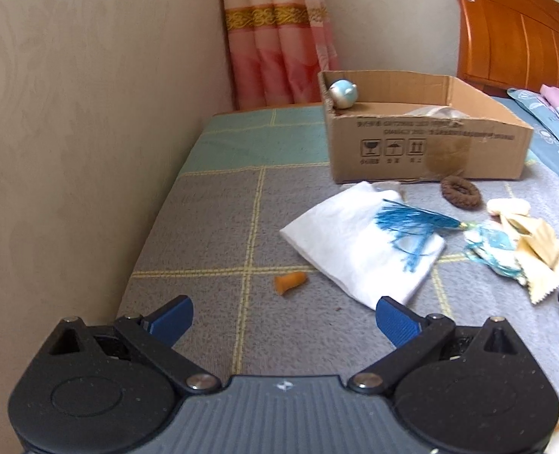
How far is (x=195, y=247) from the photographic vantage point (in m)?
0.251

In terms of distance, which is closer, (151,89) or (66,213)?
(66,213)

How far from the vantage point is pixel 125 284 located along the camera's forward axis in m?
0.243

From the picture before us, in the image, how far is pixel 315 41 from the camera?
2.257 feet

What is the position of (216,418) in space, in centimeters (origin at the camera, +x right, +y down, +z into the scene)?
(-1.3, 3.9, 4.7)

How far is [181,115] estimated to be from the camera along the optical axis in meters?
0.402

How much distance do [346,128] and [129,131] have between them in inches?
8.95

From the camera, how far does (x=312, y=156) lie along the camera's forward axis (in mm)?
343

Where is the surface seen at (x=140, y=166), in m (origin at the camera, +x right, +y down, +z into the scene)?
(-0.159, -0.069, 0.289)

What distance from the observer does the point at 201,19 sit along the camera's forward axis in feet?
1.532

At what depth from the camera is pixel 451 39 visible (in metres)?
0.892

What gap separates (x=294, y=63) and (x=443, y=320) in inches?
31.56

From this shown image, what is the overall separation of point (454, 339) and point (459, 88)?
1.587 feet

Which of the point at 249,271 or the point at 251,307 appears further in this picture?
the point at 249,271

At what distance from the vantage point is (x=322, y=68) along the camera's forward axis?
753 mm

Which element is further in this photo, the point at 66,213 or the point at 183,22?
the point at 183,22

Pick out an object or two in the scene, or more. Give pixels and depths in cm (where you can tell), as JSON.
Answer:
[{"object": "brown hair tie", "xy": [461, 193]}, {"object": "beige wall", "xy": [79, 147], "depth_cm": 19.0}, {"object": "white cloth", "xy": [348, 246], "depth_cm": 21.4}, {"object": "wooden headboard", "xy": [523, 41]}, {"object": "pink curtain", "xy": [280, 45], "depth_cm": 67.8}, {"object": "blue plush ball", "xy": [343, 93], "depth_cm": 39.4}]

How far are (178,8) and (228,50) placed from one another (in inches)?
15.19
